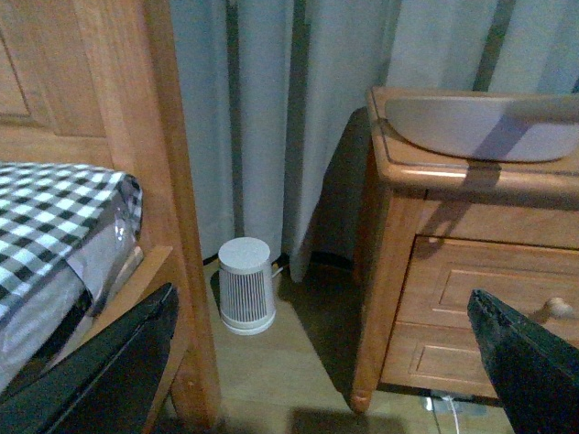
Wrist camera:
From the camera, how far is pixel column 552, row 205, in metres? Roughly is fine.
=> Roughly 0.40 metres.
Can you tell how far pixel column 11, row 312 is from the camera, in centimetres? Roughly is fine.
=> Roughly 23 centimetres.
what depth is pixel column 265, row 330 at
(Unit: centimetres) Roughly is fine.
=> Roughly 82 centimetres.
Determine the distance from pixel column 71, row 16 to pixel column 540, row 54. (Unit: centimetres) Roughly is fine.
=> Roughly 67 centimetres.
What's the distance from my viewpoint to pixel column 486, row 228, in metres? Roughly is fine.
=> Roughly 0.42 metres.
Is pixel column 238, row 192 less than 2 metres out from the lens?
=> Yes.
